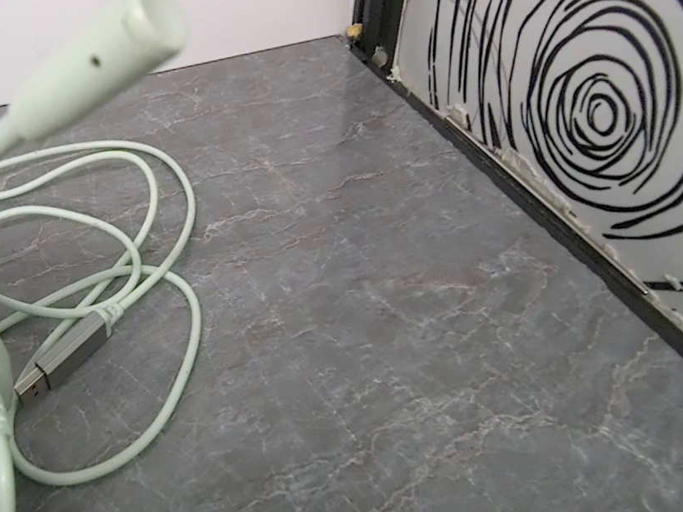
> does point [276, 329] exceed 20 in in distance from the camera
no
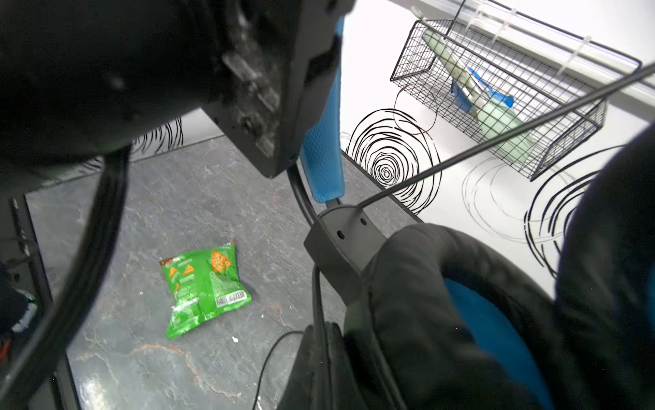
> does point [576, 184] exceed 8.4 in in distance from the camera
yes
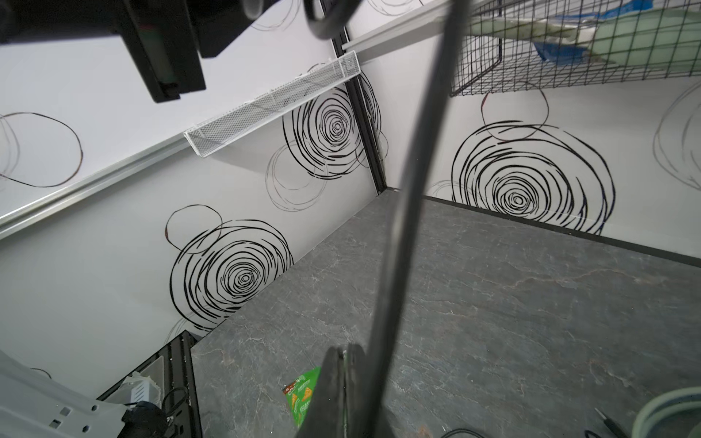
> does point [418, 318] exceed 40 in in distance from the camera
no
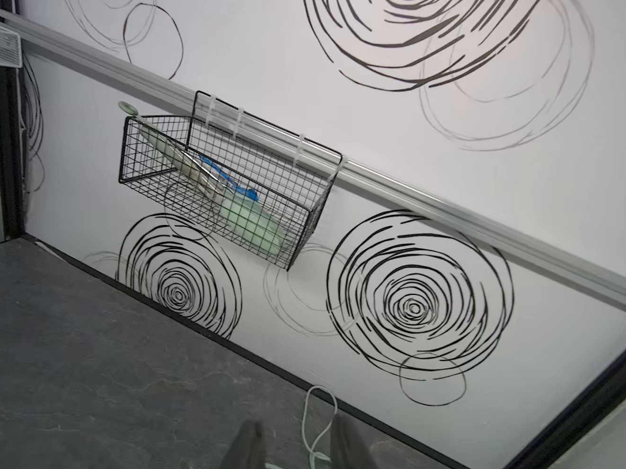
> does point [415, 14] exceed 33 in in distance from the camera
no
